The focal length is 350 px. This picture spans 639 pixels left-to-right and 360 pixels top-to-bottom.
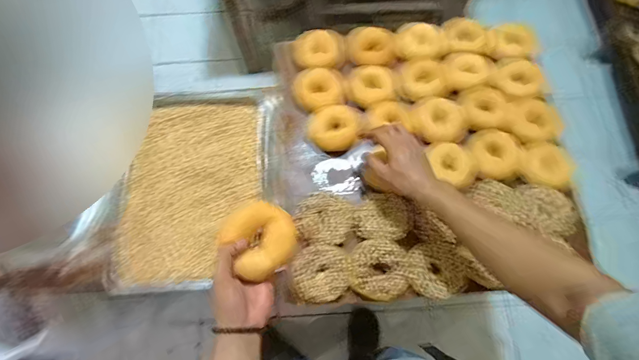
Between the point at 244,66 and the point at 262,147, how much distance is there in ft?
3.748

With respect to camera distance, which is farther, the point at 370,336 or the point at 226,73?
the point at 226,73

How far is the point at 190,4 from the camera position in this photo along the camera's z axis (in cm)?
185.0

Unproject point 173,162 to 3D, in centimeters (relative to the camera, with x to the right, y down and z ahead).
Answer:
(-29.4, -3.6, 69.5)

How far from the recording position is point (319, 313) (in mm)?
581

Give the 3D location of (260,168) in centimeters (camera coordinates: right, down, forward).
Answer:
(-11.5, -2.3, 67.0)

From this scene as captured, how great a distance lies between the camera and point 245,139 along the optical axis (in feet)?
2.281

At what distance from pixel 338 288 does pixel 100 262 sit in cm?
42.4

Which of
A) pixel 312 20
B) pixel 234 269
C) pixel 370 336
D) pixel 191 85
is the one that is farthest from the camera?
pixel 191 85

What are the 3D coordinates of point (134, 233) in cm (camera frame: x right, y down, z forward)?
(-34.3, 9.8, 64.2)

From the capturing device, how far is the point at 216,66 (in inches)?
64.72

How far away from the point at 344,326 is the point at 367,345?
0.154 feet

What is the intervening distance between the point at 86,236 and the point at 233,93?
39.3 centimetres

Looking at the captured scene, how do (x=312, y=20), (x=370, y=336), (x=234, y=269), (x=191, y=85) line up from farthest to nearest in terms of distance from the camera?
(x=191, y=85), (x=312, y=20), (x=370, y=336), (x=234, y=269)

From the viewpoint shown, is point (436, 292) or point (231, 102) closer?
point (436, 292)

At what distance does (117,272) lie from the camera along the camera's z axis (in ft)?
2.027

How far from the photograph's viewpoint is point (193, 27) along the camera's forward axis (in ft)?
6.320

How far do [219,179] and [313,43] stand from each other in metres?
0.360

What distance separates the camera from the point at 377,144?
0.726 meters

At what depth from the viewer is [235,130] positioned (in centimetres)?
70.8

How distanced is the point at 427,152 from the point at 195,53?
171.1 centimetres

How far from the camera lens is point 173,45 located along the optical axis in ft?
6.372

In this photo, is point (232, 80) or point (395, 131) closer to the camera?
point (395, 131)
